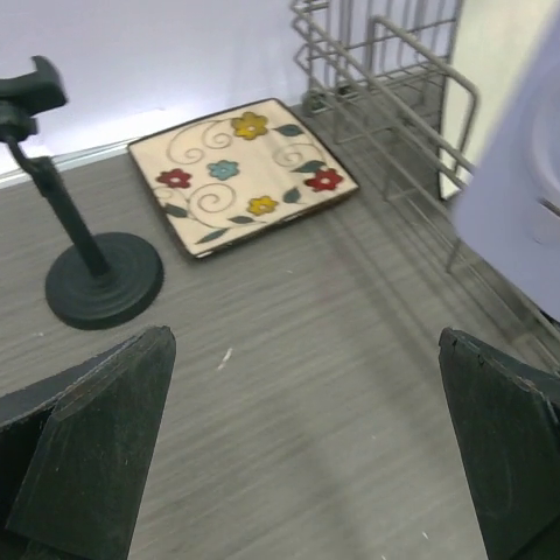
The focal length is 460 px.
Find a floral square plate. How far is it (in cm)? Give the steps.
Position in the image: (231, 174)
Edge pixels: (157, 203), (316, 138)
Apparent span = sqrt((316 - 157)**2 + (203 - 138)**2) = 172 px
True span ~ 20.7 cm
Distance = focal length * true span / apparent span = 460 * 20.7 / 172 = 55.4 cm
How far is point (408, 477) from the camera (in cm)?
35.3
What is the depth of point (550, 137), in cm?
15.6
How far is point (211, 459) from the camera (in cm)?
35.9
